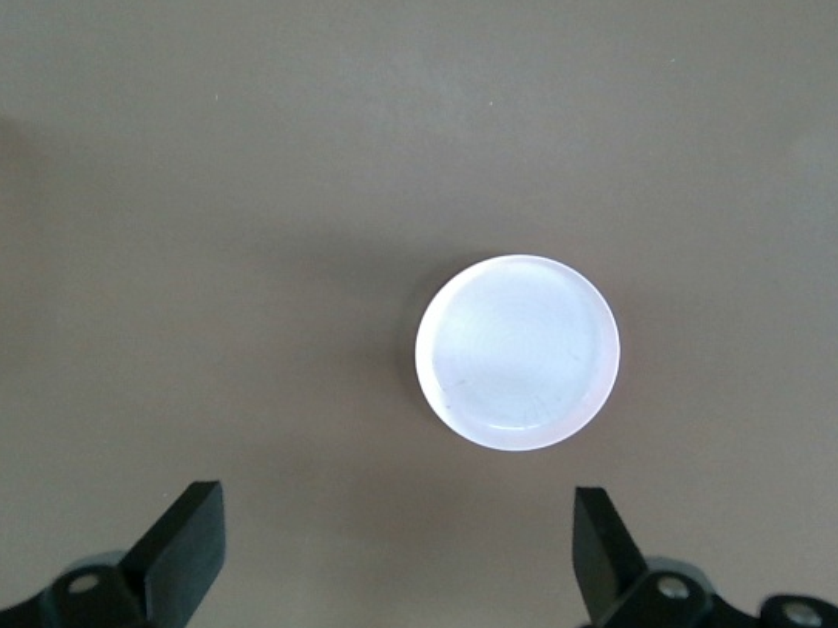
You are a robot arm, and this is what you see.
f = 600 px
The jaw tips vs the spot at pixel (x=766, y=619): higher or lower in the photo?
higher
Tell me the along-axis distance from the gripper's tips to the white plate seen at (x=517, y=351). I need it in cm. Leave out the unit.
38.7
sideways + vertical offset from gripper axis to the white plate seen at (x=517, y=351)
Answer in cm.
right 8.3, then down 4.8
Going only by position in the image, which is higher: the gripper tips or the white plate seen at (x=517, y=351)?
the white plate seen at (x=517, y=351)
